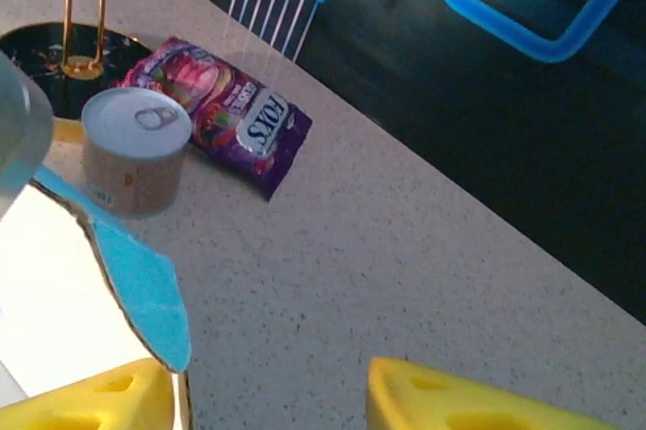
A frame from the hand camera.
Setting something down next to the small beige can at (138, 129) but not between the purple snack packet at (248, 128) and the small beige can at (138, 129), which side of the small beige can at (138, 129) should it go, left or right? Left
To approach the small beige can at (138, 129) from the side away from the purple snack packet at (248, 128), do I come in from the right or left, in the camera view? Left
